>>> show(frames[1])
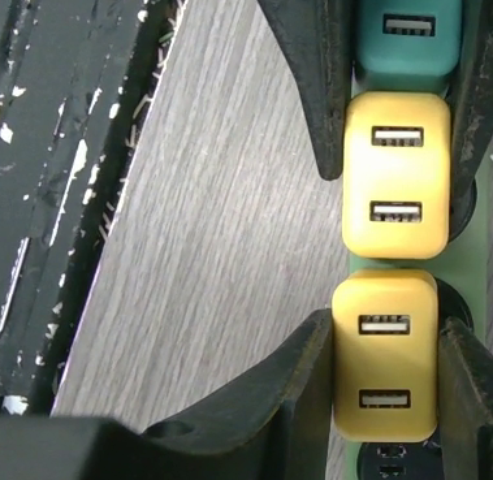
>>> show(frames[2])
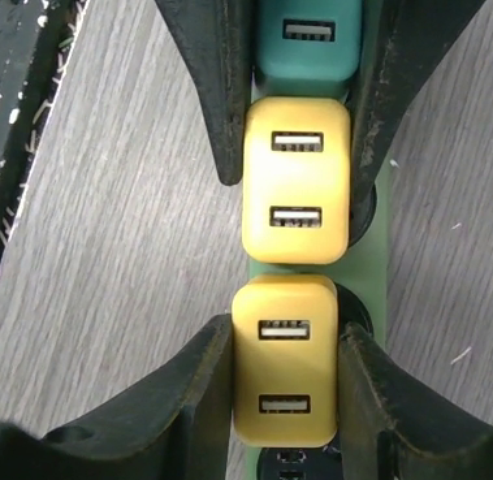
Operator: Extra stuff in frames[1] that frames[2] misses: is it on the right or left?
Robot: left
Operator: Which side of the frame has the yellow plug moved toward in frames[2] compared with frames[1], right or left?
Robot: left
